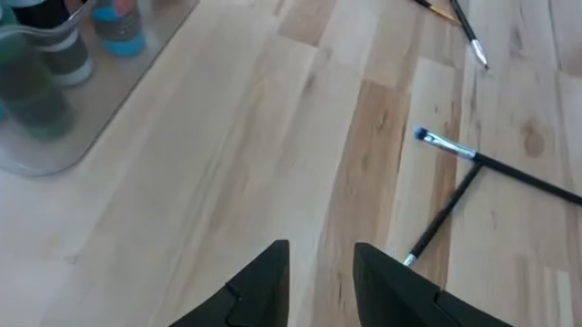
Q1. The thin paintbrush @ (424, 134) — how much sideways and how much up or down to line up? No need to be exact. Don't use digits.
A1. right nine centimetres / up one centimetre

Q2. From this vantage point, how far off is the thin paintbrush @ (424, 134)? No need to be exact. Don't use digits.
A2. twenty-eight centimetres

